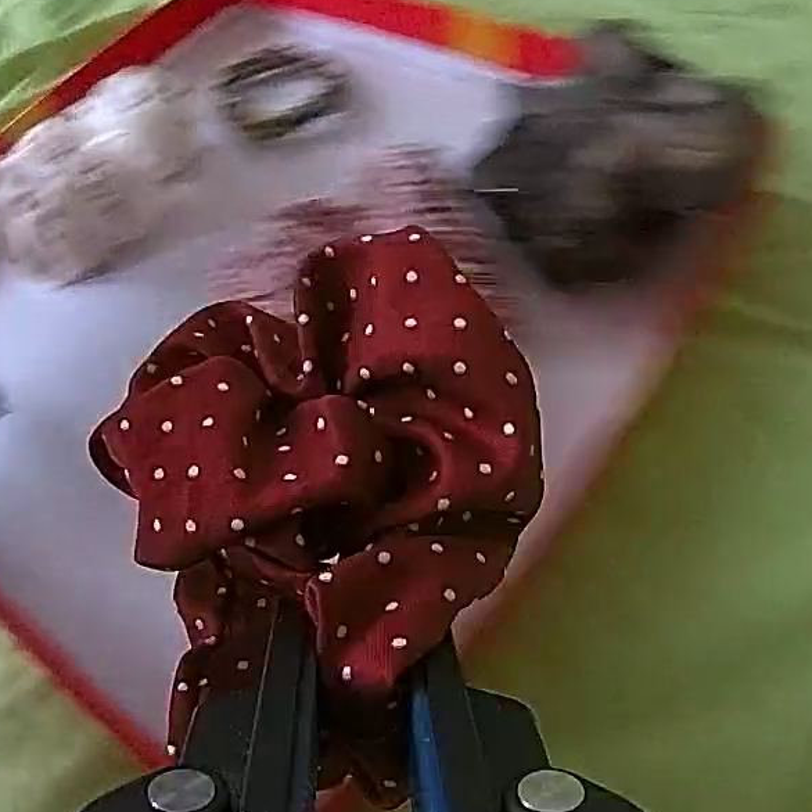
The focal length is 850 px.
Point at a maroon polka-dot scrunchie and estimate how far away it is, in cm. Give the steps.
Position in the image: (338, 434)
Edges: (120, 404), (501, 580)
Apparent span = √((501 − 120)² + (580 − 404)²) = 420 px
True span ≈ 5.9 cm
Distance from the camera = focal length × true span / apparent span = 850 × 5.9 / 420 = 11.9 cm
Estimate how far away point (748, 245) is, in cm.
25.1
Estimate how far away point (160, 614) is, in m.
0.215
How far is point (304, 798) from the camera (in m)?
0.080
